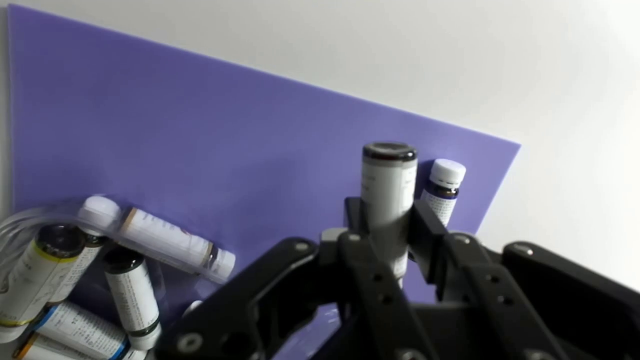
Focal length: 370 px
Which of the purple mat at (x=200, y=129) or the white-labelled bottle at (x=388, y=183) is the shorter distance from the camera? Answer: the white-labelled bottle
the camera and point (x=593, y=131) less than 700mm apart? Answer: yes
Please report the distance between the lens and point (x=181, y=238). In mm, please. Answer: roughly 236mm
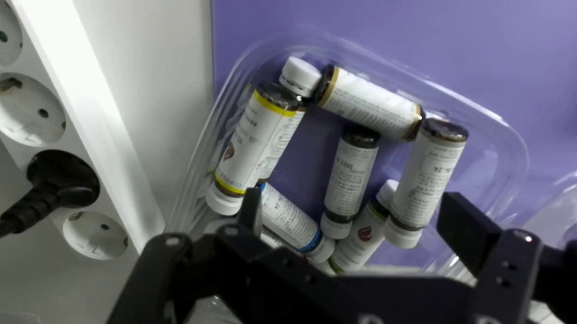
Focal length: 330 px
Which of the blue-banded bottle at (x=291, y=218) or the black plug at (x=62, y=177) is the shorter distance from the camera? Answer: the black plug
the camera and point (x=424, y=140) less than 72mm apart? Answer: no
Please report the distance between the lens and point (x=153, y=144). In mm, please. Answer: roughly 223mm
